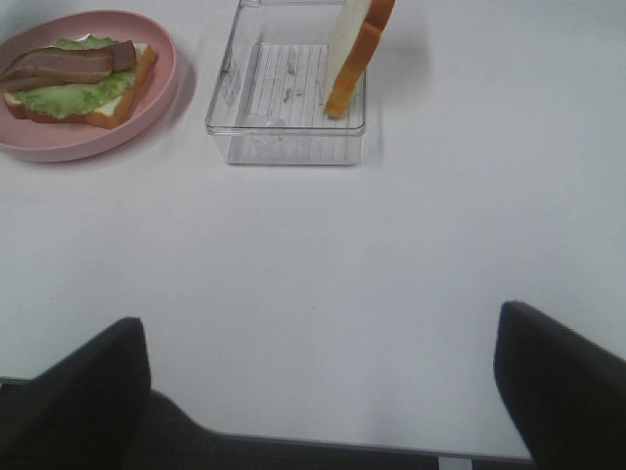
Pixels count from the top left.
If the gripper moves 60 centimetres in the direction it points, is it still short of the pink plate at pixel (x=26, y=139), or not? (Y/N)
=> N.
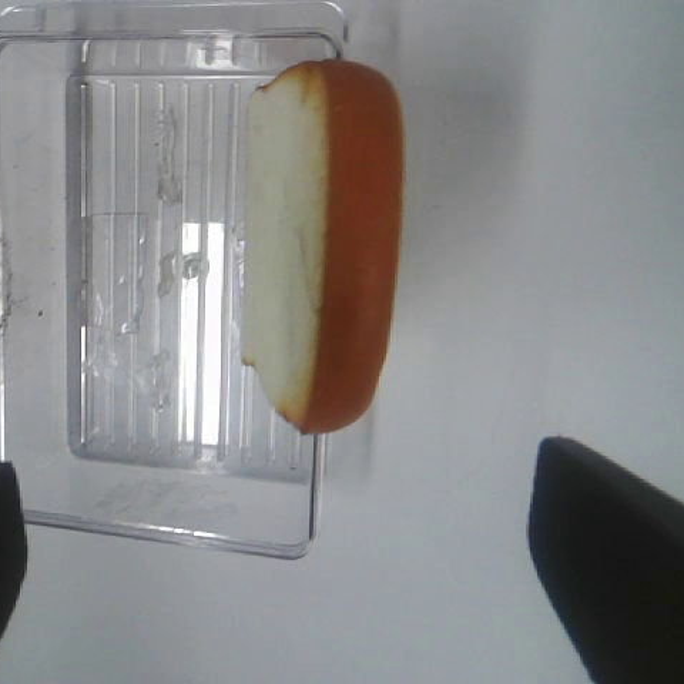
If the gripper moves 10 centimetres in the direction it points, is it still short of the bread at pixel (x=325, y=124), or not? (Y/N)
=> N.
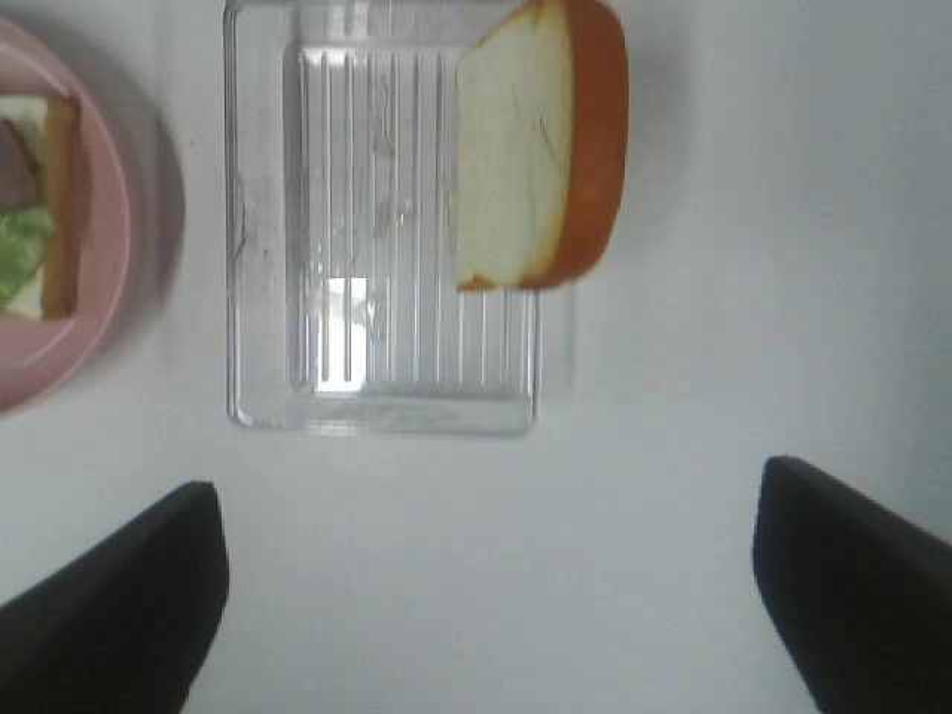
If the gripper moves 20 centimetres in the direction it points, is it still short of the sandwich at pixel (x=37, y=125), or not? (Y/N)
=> Y.
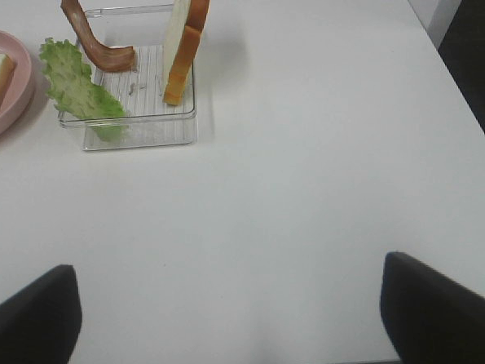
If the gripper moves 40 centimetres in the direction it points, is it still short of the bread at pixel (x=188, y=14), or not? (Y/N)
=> N.
